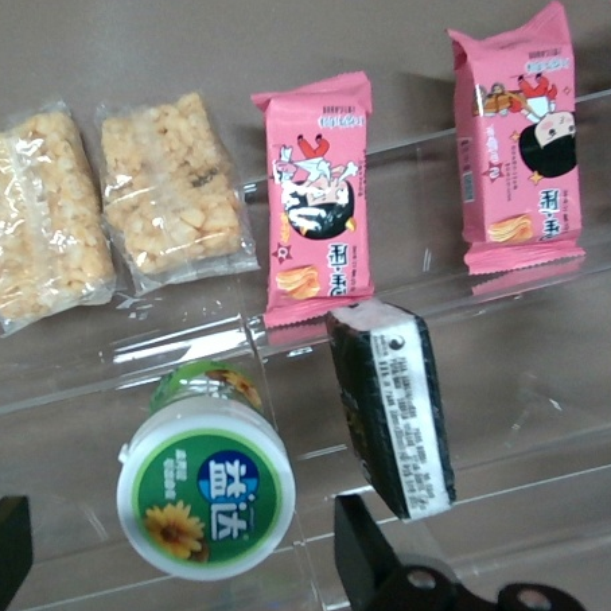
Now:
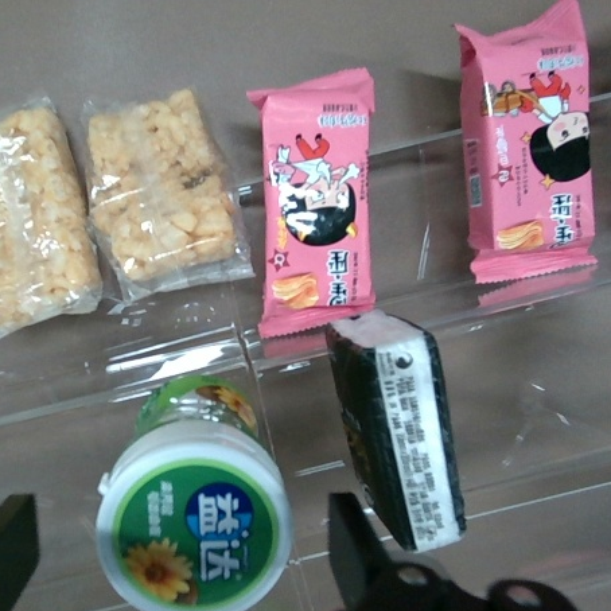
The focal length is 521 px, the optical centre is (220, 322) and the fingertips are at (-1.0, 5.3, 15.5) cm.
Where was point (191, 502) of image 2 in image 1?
[202, 468]
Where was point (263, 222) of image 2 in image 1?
[267, 218]
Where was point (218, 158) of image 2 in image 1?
[224, 157]
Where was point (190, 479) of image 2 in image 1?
[202, 447]
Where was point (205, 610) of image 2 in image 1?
[215, 567]
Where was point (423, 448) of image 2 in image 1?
[415, 424]
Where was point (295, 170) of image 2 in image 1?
[297, 168]
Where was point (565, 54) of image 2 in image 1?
[552, 57]
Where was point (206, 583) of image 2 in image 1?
[216, 542]
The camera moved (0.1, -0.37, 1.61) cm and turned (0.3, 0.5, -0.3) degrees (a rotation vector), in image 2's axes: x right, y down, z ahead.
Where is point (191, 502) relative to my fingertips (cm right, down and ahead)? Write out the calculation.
In image 1: (202, 468)
Lens distortion: small
Without the rotation = (202, 468) rotated by (-0.3, -0.5, 0.3) degrees = (197, 471)
Parallax in y = 471 - 502 = -31 px
Pixels from centre = 471 - 322 = 149 px
Depth = (focal length * move down - pixels from centre * move ahead) / parallax = (521 * (-0.37) - 149 * 1.61) / (-31) = (-192.77 - 239.89) / (-31) = -432.66 / (-31) = 14.0 cm
Right of the camera = (x - centre x) * depth / focal length = (191 - 220) * 14.0 / 521 = -0.8 cm
Down from the camera = (y - centre y) * depth / focal length = (502 - 322) * 14.0 / 521 = 4.8 cm
Offset = (right, down, depth) - fingertips = (-0.8, 4.8, 14.0) - (-1.0, 5.3, 15.5) = (0.2, -0.5, -1.5) cm
If I closed now, would that point be between the fingertips? yes
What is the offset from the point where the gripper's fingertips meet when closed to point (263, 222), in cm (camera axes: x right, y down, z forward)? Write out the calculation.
In image 1: (267, 218)
Lens distortion: small
Without the rotation = (267, 218) rotated by (-0.3, -0.5, 0.3) degrees = (263, 221)
Parallax in y = 221 - 222 = -1 px, too small to triangulate
Depth ≈ 29.2 cm
Right of the camera = (x - centre x) * depth / focal length = (263 - 220) * 29.2 / 521 = 2.4 cm
Down from the camera = (y - centre y) * depth / focal length = (222 - 322) * 29.2 / 521 = -5.6 cm
Offset = (right, down, depth) - fingertips = (2.4, -5.6, 29.2) - (-1.0, 5.3, 15.5) = (3.4, -10.9, 13.7) cm
If I closed now, would that point be between the fingertips? no
